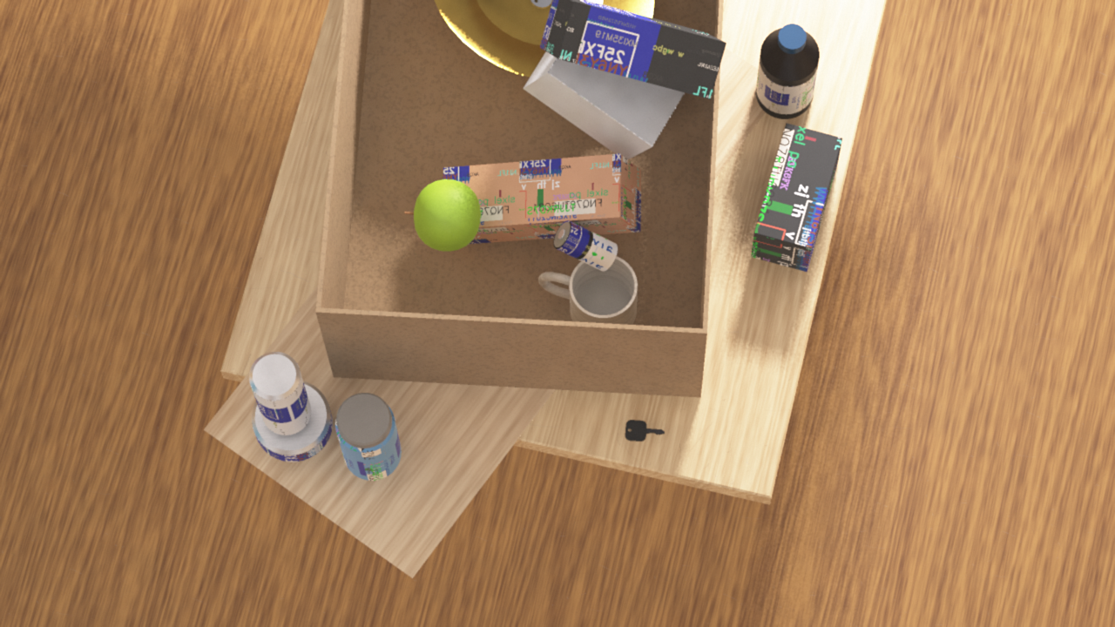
| camera range to the box at [796, 197] | 337 centimetres. |
| the jar at [368, 436]-the spot at pixel [116, 130] closer to camera | The jar at [368, 436]. |
| distance between the battery at [585, 246] and the jar at [368, 436] | 31 centimetres. |
